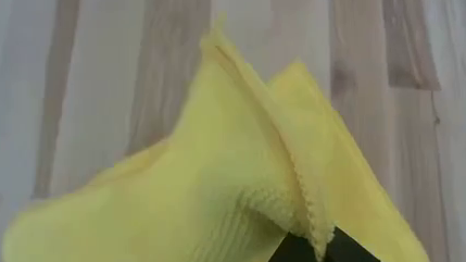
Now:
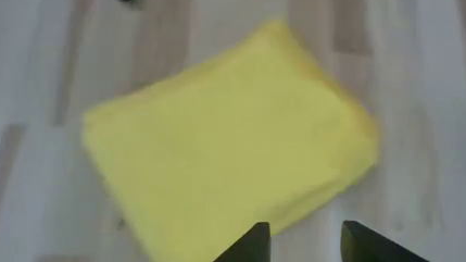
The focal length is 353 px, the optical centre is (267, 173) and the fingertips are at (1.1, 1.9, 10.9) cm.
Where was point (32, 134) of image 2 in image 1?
[5, 208]
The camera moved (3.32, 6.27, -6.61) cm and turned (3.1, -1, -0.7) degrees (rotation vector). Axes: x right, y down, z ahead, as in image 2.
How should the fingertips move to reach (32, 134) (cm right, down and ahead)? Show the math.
In image 1: (5, 208)
Lens distortion: small
With the camera's turn undone = (5, 208) rotated by (-3.1, 1, 0.7) degrees = (12, 224)
Shift in y = 224 - 134 = 90 px
Pixels from centre = 224 - 173 = 51 px
Depth = (focal length · move down - pixels from centre · move ahead) / shift = (353 · 6.27 - 51 · (-6.61)) / 90 = (2213.31 - (-337.11)) / 90 = 2550.42 / 90 = 28.3 cm
Right of the camera ≈ -19.1 cm
Down from the camera ≈ -3.2 cm
From the fingertips = (right, down, depth) - fingertips = (-19.1, -3.2, 28.3) - (1.1, 1.9, 10.9) = (-20.2, -5.1, 17.4) cm
Would the fingertips close on that exact spot? no
